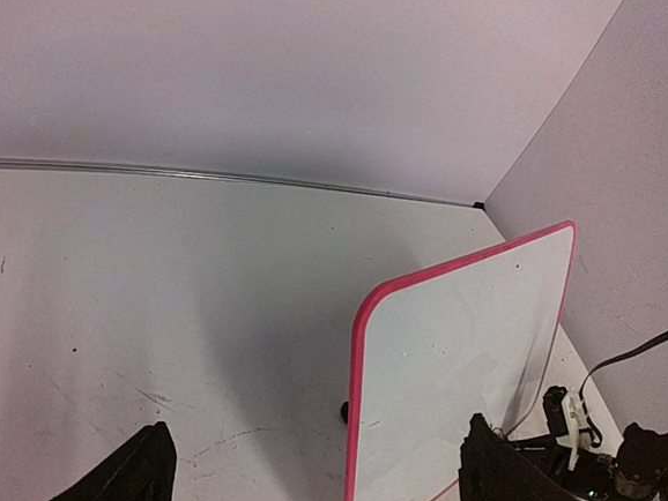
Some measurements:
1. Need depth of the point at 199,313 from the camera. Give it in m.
0.437 m
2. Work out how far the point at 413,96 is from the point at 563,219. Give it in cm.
44.0 cm
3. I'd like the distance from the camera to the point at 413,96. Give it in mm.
657 mm
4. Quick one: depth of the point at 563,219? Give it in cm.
77.6 cm
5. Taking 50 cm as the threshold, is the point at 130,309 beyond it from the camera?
no
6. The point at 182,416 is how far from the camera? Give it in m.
0.346 m
